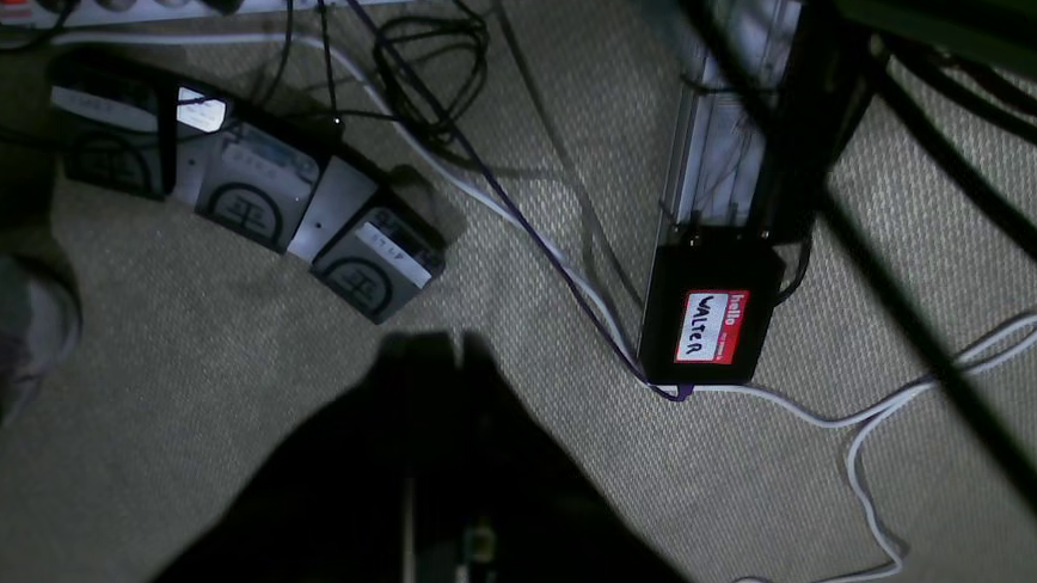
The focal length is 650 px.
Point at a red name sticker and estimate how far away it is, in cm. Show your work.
Position in the image: (717, 305)
Opposite edges: (704, 362), (719, 291)
Apparent size = √((719 - 704)² + (362 - 291)²) = 73 px
Actual size ≈ 6.4 cm
Distance = focal length · actual size / apparent size = 650 · 6.4 / 73 = 57.0 cm
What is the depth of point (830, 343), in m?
0.589
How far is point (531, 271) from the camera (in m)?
0.580
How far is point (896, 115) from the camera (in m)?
0.479
